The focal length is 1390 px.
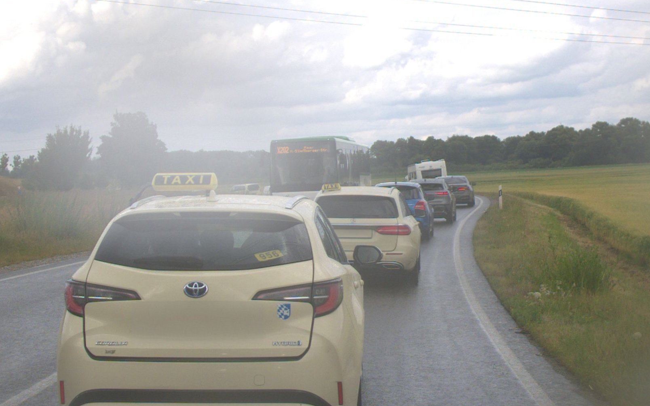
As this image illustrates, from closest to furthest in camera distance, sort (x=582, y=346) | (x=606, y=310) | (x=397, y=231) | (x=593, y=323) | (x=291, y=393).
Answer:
(x=291, y=393)
(x=582, y=346)
(x=593, y=323)
(x=606, y=310)
(x=397, y=231)

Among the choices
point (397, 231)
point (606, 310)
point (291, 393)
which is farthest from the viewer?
point (397, 231)

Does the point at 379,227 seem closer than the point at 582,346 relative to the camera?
No

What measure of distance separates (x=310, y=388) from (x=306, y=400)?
76mm

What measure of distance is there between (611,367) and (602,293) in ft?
26.4

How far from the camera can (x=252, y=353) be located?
23.4 feet

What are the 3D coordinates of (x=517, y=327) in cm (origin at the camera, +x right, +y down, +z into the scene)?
(202, 130, 1458)

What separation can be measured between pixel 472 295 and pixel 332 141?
107ft

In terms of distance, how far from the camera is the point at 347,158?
52152mm

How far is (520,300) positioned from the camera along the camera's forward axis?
17.3 metres

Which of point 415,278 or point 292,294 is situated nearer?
point 292,294

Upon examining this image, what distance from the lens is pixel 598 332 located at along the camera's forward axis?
42.7 ft

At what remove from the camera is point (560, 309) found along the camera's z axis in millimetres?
15901

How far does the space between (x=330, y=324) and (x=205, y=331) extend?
2.13ft

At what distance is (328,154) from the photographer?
5106cm

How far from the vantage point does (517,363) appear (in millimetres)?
11594

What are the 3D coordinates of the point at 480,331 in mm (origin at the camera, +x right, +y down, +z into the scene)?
(1613, 1320, 14333)

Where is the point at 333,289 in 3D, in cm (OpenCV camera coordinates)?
(4, 46, 729)

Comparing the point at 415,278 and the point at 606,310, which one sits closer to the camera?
the point at 606,310

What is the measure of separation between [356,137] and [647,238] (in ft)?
69.7

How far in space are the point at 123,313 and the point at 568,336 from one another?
6.72 m

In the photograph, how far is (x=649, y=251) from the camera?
34334 millimetres

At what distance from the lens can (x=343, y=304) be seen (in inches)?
291
